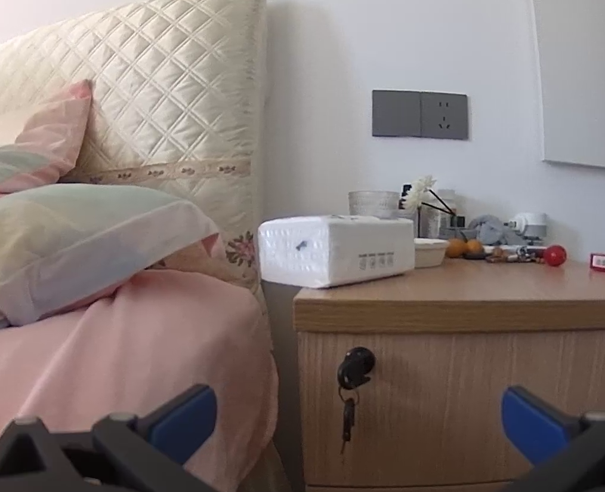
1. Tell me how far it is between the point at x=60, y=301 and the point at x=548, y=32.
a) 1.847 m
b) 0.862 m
b)
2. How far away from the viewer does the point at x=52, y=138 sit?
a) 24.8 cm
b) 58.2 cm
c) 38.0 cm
b)
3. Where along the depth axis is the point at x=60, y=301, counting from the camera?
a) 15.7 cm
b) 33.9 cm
b)
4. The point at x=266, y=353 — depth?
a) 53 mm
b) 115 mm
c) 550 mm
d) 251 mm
c)
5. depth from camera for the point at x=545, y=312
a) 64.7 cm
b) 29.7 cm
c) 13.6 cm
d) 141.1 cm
b)
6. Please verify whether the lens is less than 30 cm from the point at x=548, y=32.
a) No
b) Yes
a)
